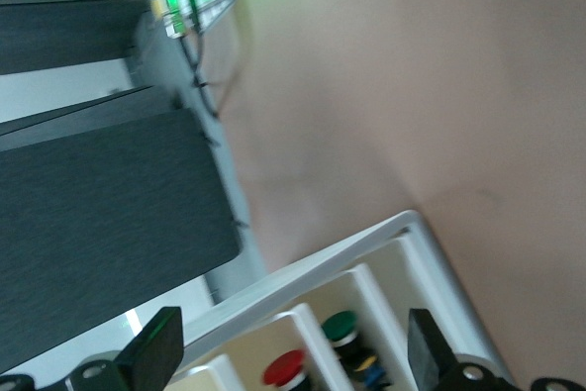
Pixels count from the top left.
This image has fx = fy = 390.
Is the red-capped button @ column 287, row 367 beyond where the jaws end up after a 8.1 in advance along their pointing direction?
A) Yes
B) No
B
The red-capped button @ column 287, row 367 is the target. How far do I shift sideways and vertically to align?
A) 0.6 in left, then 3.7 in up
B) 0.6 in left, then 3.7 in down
B
